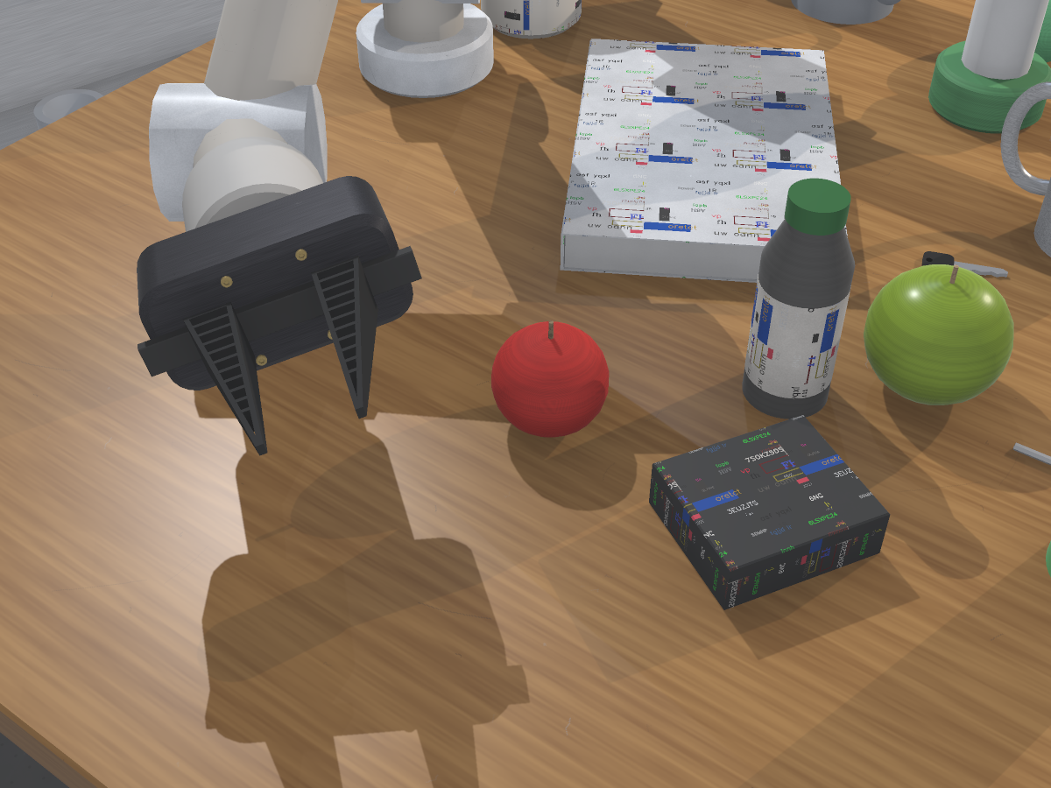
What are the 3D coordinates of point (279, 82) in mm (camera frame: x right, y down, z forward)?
(-132, -168, 711)

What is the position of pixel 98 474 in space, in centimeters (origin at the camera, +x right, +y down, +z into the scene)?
(-21.8, 4.1, 67.3)

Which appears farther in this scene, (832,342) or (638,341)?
(638,341)

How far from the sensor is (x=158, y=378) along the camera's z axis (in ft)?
2.388

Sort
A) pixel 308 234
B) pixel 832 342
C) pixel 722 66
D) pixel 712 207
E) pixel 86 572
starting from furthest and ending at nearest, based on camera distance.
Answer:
pixel 722 66 > pixel 712 207 > pixel 832 342 > pixel 86 572 > pixel 308 234

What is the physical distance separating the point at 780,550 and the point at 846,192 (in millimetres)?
178

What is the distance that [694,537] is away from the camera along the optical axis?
0.615 m

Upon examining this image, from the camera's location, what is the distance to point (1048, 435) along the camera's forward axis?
0.694m

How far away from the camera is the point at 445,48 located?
0.938 meters

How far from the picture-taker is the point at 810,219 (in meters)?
0.628

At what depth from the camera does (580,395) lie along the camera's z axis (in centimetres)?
65.9

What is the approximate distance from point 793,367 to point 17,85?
1587 mm

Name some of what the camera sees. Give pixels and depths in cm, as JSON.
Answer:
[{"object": "bottle", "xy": [800, 303], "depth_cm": 65.2}, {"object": "key", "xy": [950, 259], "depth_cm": 80.4}]

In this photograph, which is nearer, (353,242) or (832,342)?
(353,242)

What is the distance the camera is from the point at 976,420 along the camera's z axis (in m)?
0.703

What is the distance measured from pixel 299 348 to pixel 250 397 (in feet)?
0.265

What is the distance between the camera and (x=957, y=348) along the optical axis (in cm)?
66.4

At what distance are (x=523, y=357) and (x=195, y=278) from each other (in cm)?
17.2
